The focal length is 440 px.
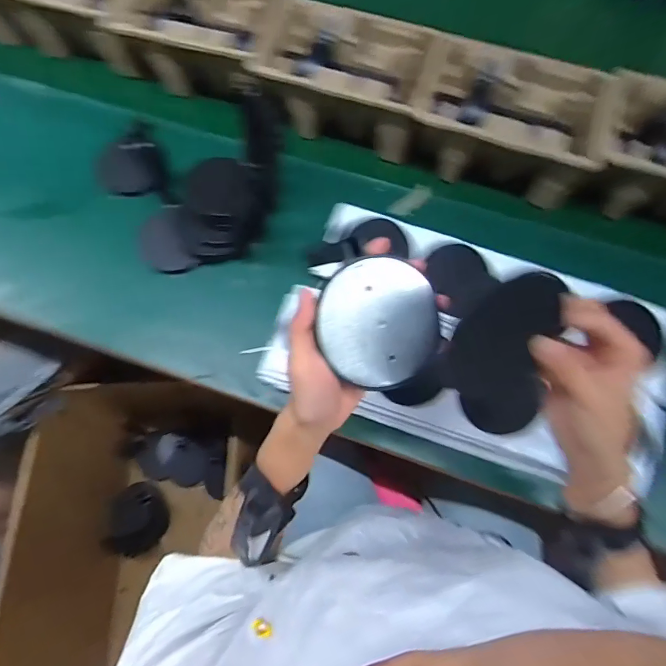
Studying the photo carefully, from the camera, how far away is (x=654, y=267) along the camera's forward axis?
0.595m

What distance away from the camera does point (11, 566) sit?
778 mm

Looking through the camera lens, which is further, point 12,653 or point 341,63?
point 12,653

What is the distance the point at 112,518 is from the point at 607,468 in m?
1.099

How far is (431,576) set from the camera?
0.330m

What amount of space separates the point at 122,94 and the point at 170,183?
1.197ft

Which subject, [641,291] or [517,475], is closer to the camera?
[517,475]

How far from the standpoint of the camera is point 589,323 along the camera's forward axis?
1.057 feet

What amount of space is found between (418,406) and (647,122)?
444 mm

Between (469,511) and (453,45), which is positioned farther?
(469,511)

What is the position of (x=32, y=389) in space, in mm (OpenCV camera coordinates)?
(-552, 104, 798)

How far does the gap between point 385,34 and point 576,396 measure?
533mm

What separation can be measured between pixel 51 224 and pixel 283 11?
1.391 feet

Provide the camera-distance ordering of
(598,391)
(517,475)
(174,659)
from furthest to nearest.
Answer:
(517,475) > (598,391) > (174,659)

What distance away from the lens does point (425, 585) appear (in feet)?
1.030

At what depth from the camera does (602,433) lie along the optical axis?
0.310m

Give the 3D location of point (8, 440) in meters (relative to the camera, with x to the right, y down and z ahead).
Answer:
(-0.692, 0.229, 0.928)

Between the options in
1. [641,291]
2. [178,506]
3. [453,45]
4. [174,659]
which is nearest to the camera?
[174,659]

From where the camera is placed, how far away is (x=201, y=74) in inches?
24.05

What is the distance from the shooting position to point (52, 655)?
798 mm

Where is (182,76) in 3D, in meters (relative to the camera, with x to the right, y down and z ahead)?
(-0.219, -0.372, 0.633)

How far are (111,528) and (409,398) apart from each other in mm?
936

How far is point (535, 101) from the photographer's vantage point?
60.9 cm
